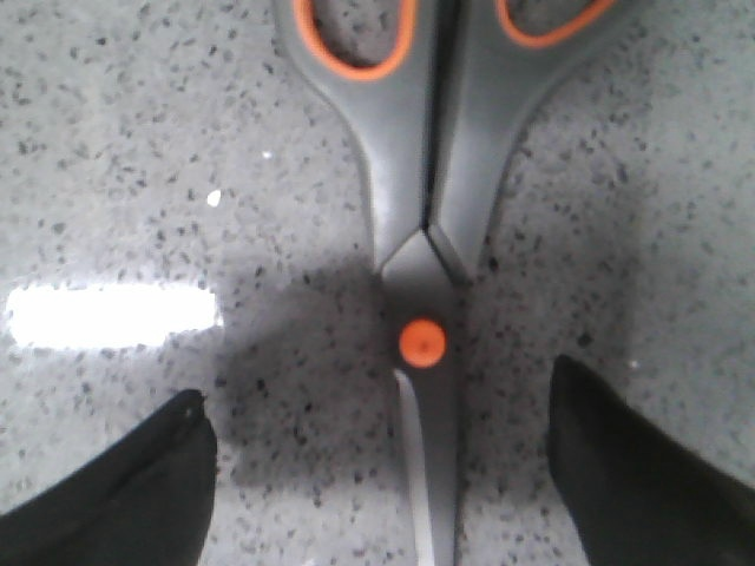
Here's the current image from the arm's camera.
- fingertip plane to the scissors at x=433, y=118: 24 millimeters
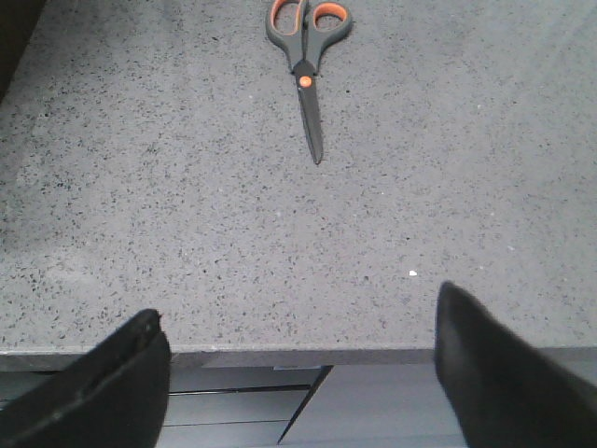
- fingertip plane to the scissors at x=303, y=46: 332 millimeters
